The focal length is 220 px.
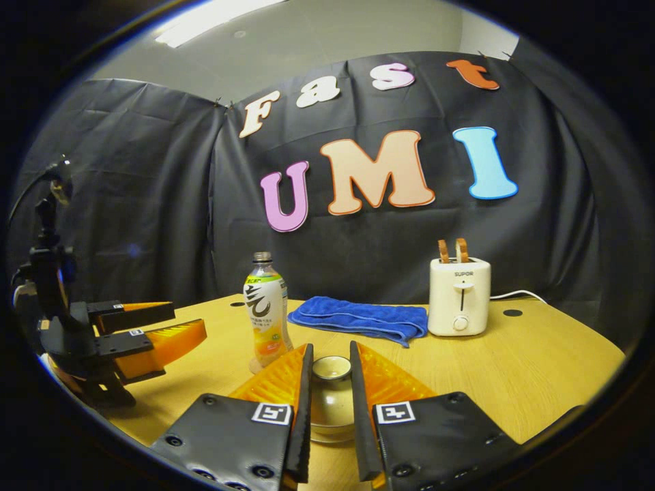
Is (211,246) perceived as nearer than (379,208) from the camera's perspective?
No

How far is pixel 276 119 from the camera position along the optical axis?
3.346 ft

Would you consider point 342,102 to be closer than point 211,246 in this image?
Yes

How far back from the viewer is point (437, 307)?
37.4 centimetres

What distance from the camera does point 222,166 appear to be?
43.50 inches

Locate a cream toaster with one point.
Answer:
(459, 295)

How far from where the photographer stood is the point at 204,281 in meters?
1.021

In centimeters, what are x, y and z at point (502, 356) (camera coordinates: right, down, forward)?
(28.7, 20.6, 22.7)

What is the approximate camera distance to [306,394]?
0.076 meters

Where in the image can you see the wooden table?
(530, 361)

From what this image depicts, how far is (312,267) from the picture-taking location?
2.739 ft

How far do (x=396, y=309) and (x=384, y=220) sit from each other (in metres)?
0.362

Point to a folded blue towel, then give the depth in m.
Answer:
[360,320], 0.457 m

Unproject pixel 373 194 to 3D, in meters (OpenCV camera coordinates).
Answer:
(0.161, -0.206, 0.740)

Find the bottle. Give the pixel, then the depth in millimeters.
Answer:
[265, 314], 276 millimeters

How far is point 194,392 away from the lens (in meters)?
0.199

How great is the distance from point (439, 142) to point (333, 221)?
0.534 meters

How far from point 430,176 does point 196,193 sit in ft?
3.822

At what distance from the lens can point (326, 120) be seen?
0.863 meters

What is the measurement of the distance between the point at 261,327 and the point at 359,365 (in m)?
0.212

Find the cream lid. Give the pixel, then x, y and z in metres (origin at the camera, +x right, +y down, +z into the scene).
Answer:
(331, 372), at (0.002, 0.088, 0.114)

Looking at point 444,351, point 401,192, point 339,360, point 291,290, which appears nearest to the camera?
point 339,360
